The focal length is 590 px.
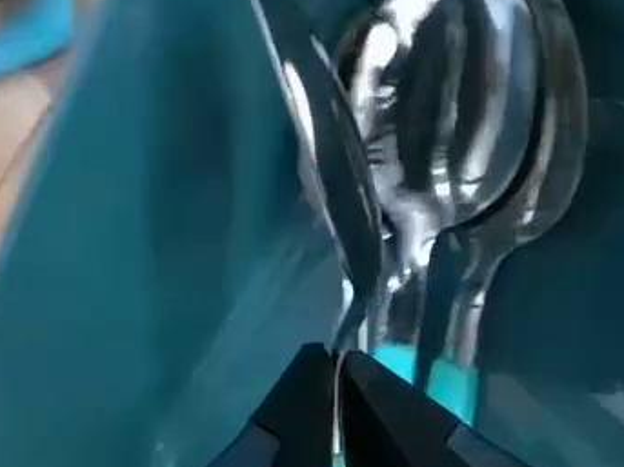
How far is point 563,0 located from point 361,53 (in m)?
0.04

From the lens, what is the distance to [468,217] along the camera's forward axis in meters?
0.12

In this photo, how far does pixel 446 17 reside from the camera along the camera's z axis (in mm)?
119

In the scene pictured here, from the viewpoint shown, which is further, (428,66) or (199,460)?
(199,460)

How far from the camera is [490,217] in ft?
0.41

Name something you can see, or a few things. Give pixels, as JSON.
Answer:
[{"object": "teal-handled spoon", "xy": [330, 197]}]

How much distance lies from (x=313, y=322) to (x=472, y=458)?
0.10 metres

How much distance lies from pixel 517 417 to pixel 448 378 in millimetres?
22

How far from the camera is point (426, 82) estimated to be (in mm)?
122

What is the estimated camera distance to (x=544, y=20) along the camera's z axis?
0.12 meters

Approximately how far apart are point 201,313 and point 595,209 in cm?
10.1

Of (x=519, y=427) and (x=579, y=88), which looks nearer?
(x=579, y=88)

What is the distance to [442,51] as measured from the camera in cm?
12.0

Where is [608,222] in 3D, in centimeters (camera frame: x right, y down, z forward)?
(6.5, -0.2, 13.1)

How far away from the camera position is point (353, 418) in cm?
8.7

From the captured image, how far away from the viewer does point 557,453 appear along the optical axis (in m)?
0.14

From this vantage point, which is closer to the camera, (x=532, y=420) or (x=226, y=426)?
(x=532, y=420)

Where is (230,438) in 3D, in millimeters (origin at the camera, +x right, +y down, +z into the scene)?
(-25, 63, 177)
